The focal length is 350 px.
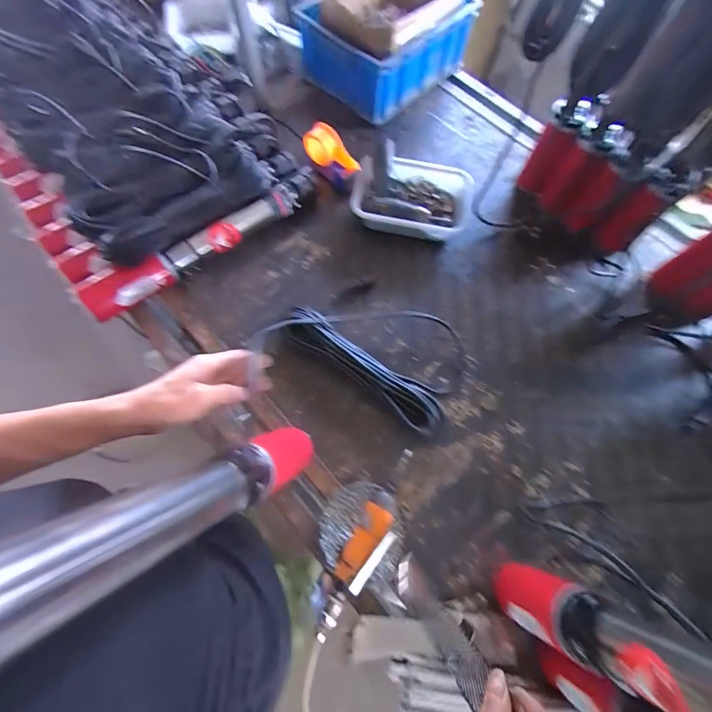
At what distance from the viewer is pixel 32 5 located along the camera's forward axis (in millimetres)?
875

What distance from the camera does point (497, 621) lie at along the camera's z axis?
1.721 ft

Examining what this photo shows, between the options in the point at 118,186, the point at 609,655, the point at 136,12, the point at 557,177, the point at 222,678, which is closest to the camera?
the point at 222,678

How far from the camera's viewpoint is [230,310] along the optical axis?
0.713 m

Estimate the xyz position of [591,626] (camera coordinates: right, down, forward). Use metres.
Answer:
(0.252, 0.290, 0.375)

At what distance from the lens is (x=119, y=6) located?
974 millimetres

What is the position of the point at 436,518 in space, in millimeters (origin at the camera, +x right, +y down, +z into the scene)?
(136, 273, 589)

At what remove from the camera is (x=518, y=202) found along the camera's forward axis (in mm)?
851

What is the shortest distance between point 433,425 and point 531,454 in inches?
7.94

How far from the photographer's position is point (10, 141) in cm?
74.5

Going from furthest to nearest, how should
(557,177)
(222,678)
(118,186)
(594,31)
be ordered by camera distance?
(557,177) → (118,186) → (594,31) → (222,678)

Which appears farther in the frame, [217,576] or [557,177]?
[557,177]

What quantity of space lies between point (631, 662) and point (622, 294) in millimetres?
703

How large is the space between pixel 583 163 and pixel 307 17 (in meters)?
0.758

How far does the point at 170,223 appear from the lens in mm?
655

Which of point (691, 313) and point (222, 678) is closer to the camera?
point (222, 678)

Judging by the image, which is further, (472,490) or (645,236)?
(645,236)

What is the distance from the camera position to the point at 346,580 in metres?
0.488

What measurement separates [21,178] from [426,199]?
85.5 centimetres

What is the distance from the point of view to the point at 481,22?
6.389 ft

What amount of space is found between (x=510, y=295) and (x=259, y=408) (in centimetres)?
58.1

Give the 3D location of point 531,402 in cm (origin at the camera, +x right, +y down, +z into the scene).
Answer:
(33.9, 9.0, 67.6)

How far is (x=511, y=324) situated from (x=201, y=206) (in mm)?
678
